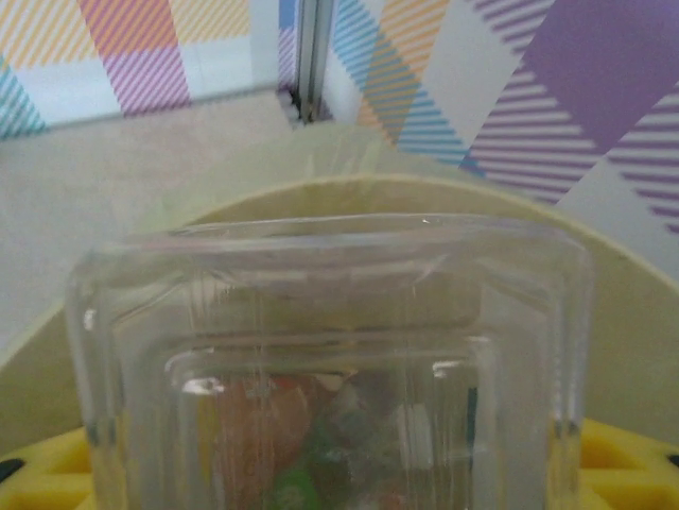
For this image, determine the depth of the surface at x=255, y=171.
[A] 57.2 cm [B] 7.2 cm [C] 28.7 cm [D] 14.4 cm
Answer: D
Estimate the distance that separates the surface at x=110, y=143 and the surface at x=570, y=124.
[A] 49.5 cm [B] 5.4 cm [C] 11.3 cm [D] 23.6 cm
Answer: A
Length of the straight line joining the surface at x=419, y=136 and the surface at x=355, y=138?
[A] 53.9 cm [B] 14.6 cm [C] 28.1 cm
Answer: C
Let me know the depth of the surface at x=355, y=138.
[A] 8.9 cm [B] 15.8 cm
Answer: B
